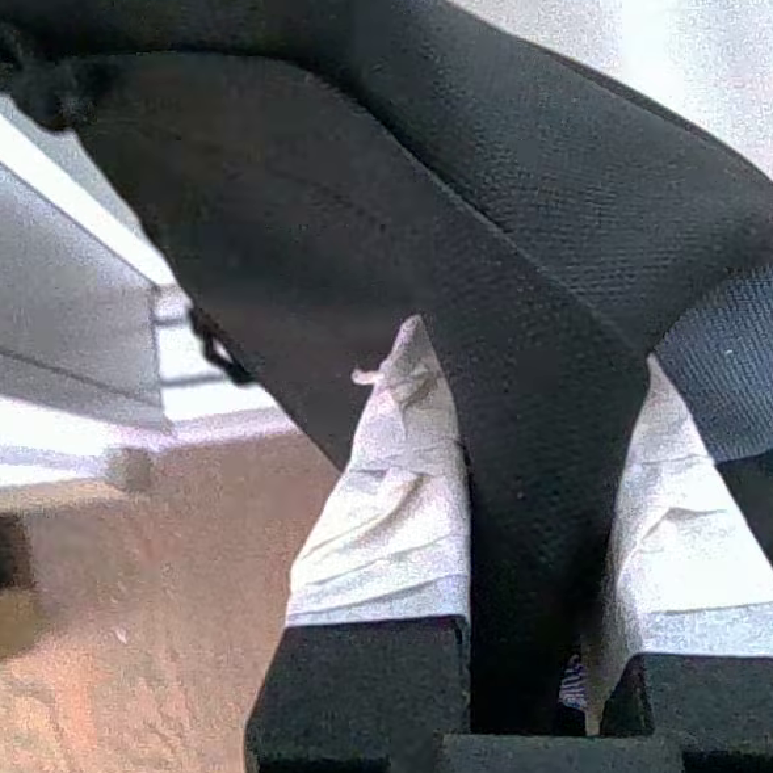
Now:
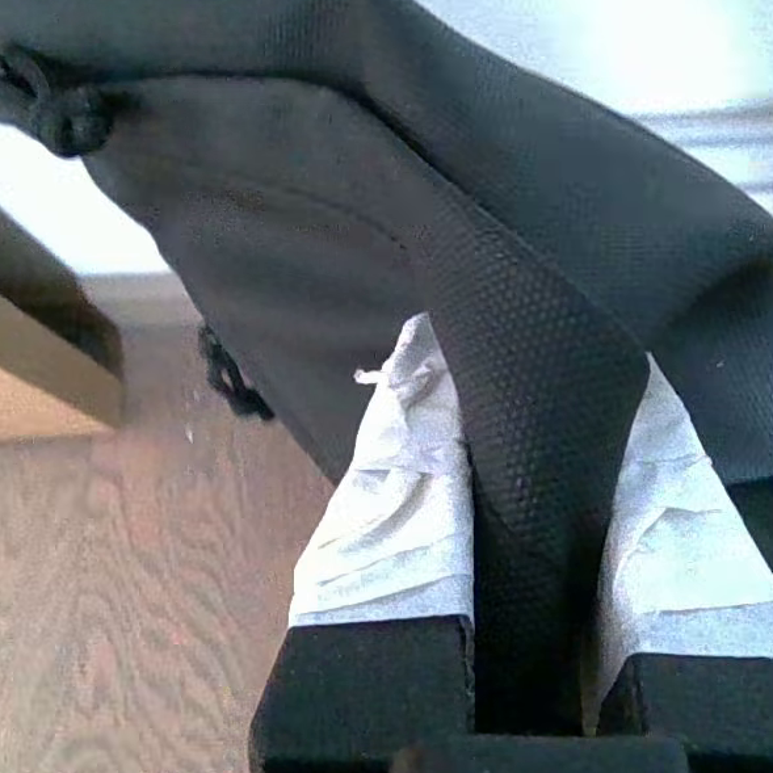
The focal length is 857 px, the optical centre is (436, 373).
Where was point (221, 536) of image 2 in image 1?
[172, 748]
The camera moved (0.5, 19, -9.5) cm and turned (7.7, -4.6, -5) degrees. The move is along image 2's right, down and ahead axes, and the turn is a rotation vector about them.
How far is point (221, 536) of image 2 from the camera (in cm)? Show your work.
Same point in image 1: (172, 748)
Lens distortion: small
Corrected for the turn = (172, 748) rotated by (-7.7, 4.6, 5) degrees = (192, 860)
Parallax in y = 860 − 536 = 324 px
Pixels from centre = 860 − 373 = 487 px
Depth = (focal length × move down − pixels from centre × move ahead) ÷ parallax = (857 × 19 − 487 × (-9.5)) ÷ 324 = (16283 − (-4626.5)) ÷ 324 = 20909.5 ÷ 324 = 64.5 cm
